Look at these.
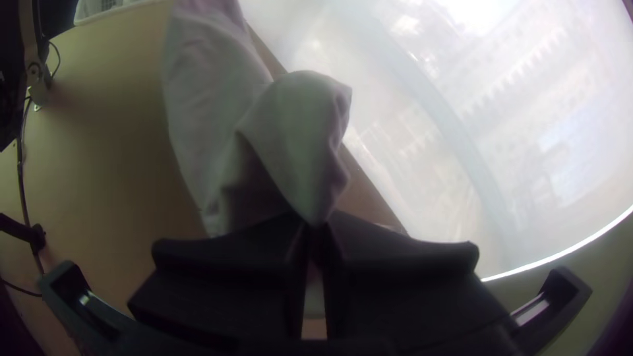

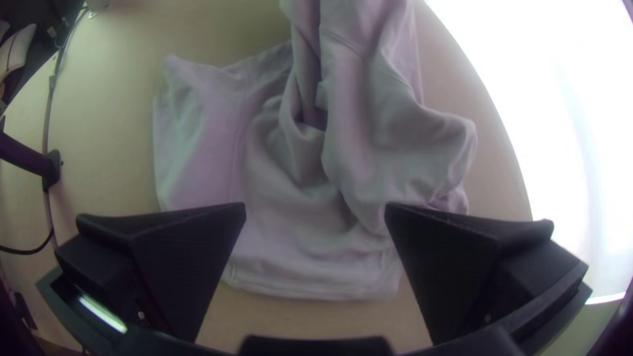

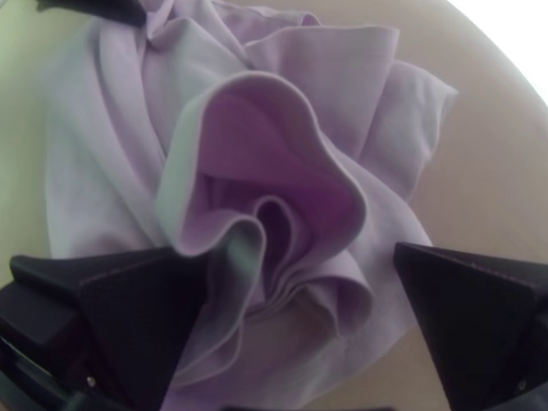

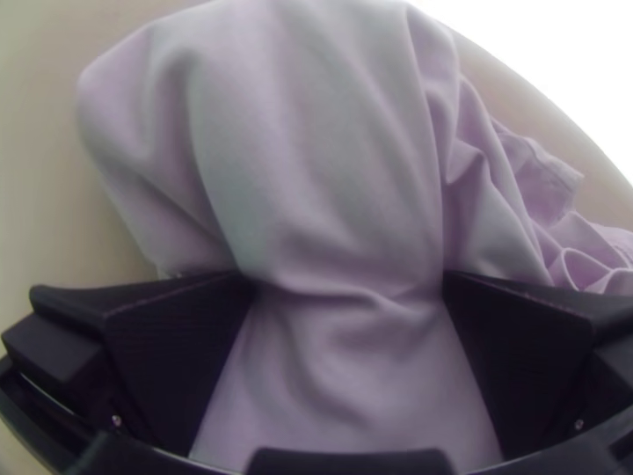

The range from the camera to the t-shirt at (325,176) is 8.3cm.
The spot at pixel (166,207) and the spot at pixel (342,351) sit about 7.3cm from each other.
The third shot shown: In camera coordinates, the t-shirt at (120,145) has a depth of 10.9cm.
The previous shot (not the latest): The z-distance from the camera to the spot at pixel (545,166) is 15.5cm.
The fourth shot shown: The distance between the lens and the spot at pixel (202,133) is 7.8cm.
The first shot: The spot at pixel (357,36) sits 67.7cm from the camera.
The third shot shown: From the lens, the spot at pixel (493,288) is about 4.7cm away.
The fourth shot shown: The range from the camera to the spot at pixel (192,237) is 9.3cm.
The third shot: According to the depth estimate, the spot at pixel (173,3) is 13.8cm from the camera.
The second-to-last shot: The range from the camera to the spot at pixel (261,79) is 7.7cm.
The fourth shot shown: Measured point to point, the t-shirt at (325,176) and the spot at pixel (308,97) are 2.4cm apart.
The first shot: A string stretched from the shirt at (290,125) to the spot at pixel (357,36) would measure 71.0cm.
